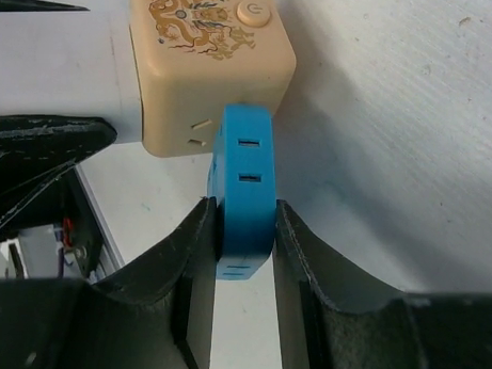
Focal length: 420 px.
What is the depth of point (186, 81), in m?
0.14
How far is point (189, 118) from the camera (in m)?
0.16
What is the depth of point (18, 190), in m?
0.16
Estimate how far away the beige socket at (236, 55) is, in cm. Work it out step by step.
True span ≈ 5.6 cm
Edges: (137, 66), (292, 49)
Apparent span = √((292 − 137)² + (66 − 49)²) = 156 px
Distance from the camera = focal length × true span / apparent span = 420 × 5.6 / 156 = 15.1 cm
